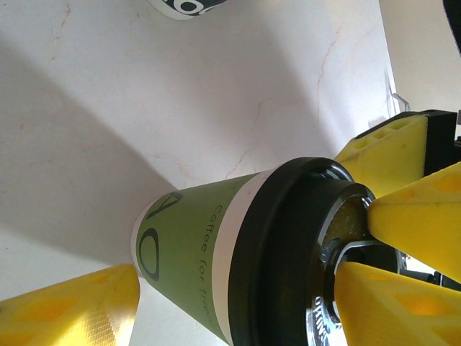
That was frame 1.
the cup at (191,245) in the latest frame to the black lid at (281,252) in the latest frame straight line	41 mm
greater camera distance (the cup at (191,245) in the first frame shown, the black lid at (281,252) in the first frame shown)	The cup
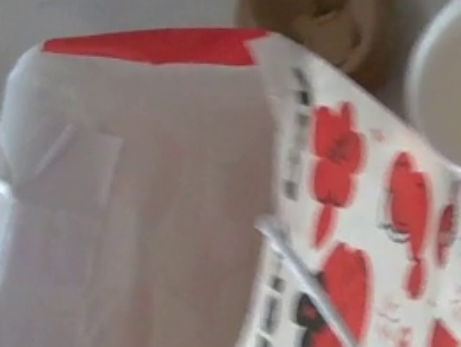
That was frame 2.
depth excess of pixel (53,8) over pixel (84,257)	478 mm
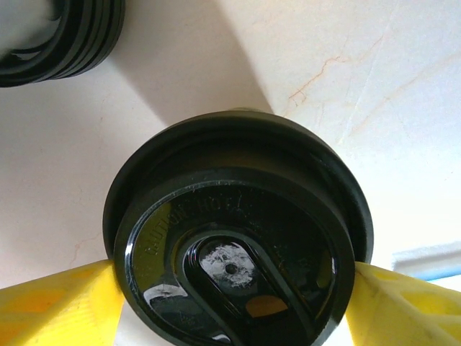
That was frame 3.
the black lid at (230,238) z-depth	85 mm
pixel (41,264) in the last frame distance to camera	250 mm
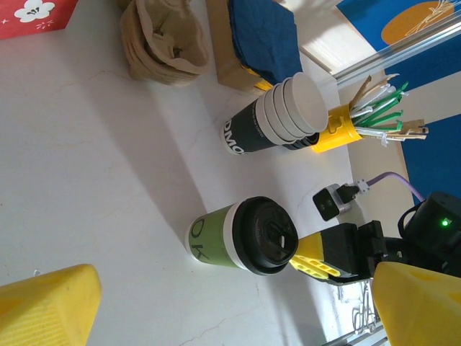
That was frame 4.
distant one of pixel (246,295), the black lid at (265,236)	Pixel (246,295)
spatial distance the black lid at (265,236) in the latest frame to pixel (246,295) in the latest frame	181 mm
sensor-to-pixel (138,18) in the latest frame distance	333 mm
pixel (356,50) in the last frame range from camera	834 mm
